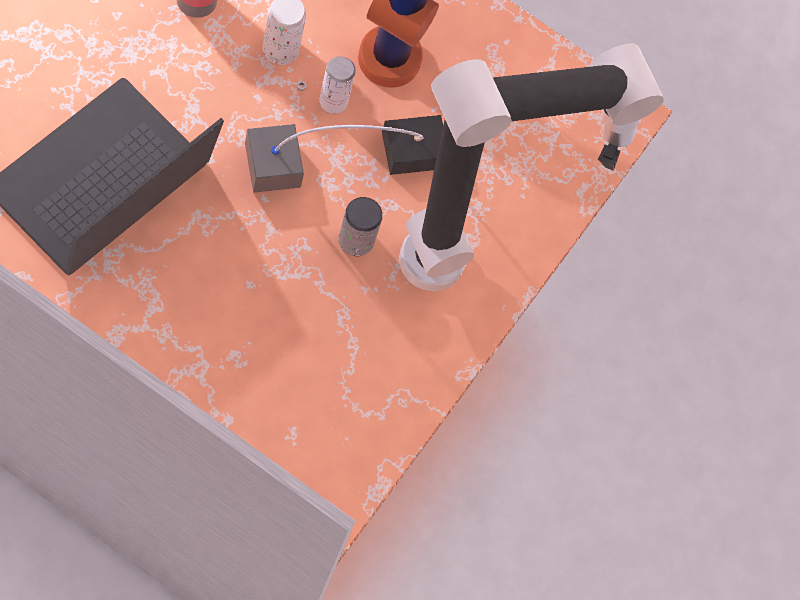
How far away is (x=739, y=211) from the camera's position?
4.723 meters

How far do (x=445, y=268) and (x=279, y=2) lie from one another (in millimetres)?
568

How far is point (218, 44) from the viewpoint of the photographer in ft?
12.918

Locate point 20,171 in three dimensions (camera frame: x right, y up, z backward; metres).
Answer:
(-0.675, 0.228, -3.778)

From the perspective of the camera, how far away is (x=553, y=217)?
3.901 meters

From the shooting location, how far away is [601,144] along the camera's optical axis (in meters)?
3.970

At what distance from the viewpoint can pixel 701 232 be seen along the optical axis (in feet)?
15.391

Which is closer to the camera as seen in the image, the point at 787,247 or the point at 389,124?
the point at 389,124

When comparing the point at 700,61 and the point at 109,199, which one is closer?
the point at 109,199

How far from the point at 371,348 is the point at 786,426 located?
1196 millimetres

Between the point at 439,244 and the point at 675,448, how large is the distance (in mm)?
1056

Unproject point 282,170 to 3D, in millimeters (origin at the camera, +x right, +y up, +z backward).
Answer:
(-210, 231, -3791)

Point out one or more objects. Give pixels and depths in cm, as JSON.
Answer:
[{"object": "can", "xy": [360, 226], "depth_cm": 370.8}]

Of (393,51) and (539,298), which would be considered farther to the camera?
(539,298)

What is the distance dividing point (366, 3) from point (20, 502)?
1.218 metres

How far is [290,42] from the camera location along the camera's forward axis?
151.82 inches

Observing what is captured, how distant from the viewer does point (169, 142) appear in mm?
3838

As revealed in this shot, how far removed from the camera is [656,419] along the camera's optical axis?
4.515m
